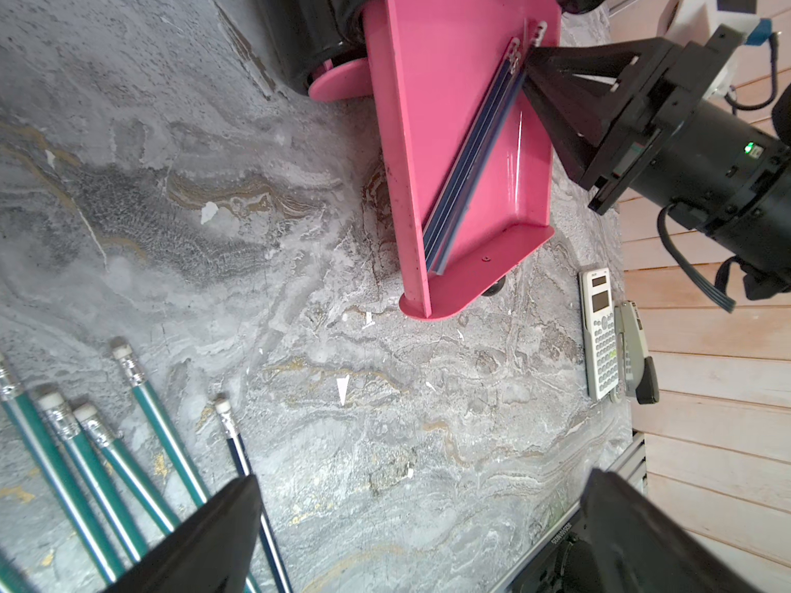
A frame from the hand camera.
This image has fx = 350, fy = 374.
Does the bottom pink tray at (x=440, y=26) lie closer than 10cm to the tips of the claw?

No

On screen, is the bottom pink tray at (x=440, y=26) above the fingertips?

Yes

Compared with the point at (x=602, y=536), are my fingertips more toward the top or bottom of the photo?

Top

